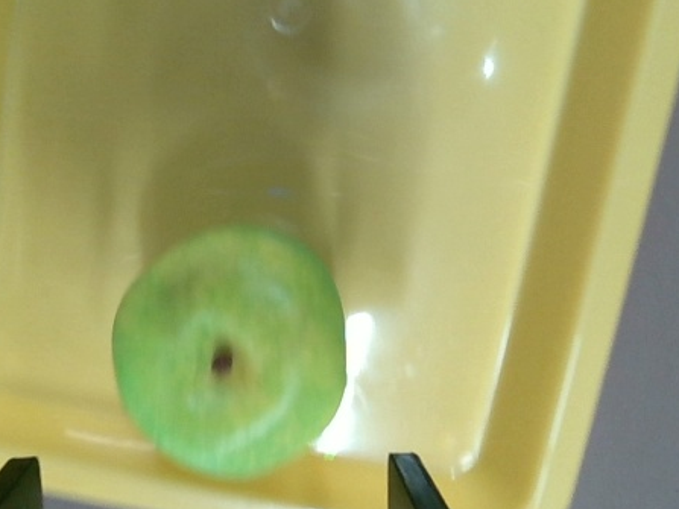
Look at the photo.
The green apple seen at (231, 351) is the target. How far do I shift sideways and vertically to align?
A) right 0.2in / up 1.2in B) right 0.2in / down 1.2in
A) right 0.2in / up 1.2in
Project the fingertip-to-green apple seen at (231, 351) vector onto the approach axis: how long is it?
A) 0.4in B) 0.9in
A) 0.4in
